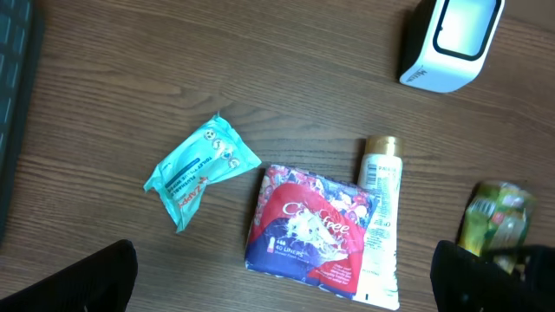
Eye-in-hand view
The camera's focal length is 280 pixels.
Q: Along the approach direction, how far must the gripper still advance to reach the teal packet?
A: 22.6 centimeters.
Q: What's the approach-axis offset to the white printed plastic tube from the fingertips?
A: 23.2 centimeters.
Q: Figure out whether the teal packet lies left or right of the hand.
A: Left.
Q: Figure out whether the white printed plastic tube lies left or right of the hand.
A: Right.
